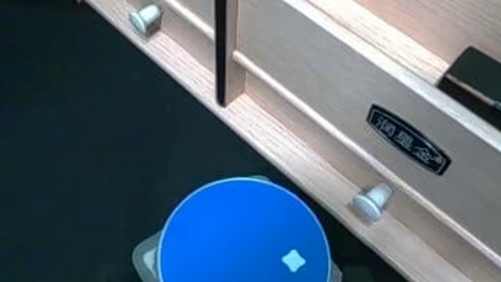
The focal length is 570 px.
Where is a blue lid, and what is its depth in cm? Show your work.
Pixel: (243, 250)
Edges: (159, 261), (330, 261)
Span in pixels = 330 - 159 = 171 px
Real span ≈ 5.3 cm
Depth = focal length × real span / span in pixels = 570 × 5.3 / 171 = 17.7 cm
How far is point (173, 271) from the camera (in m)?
0.177
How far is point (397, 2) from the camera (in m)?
0.230
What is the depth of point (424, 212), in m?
0.210
